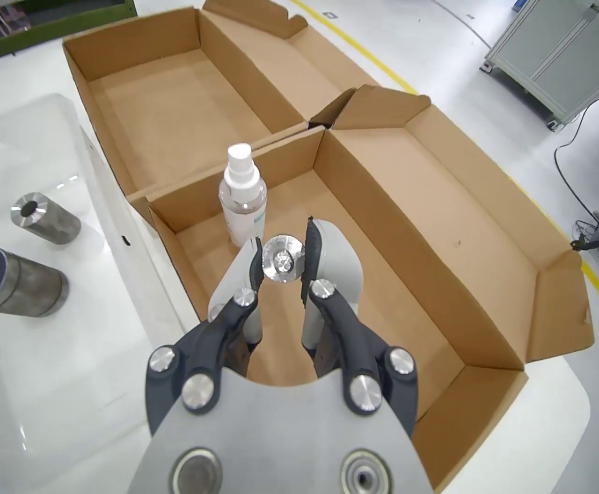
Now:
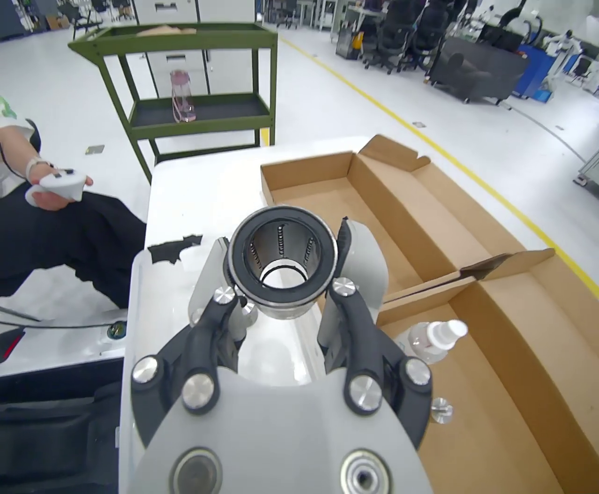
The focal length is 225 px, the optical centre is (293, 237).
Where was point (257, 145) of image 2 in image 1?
hidden
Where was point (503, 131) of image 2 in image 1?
[417, 21]
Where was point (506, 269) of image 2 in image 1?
[362, 116]
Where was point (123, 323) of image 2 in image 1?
out of view
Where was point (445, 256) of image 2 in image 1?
[294, 109]
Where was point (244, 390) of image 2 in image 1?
on the gripper
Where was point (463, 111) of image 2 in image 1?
[378, 0]
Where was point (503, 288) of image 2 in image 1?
[364, 141]
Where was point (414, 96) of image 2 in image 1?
out of view
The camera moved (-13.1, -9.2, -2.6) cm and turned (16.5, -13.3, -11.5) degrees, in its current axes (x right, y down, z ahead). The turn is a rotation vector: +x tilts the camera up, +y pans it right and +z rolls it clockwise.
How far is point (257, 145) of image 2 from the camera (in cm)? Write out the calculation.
Match in image 1: hidden, so can't triangulate
Estimated depth ≈ 146.7 cm
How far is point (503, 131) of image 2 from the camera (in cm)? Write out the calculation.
Match in image 1: (417, 21)
Lens distortion: too large to triangulate
Estimated depth ≈ 221.4 cm
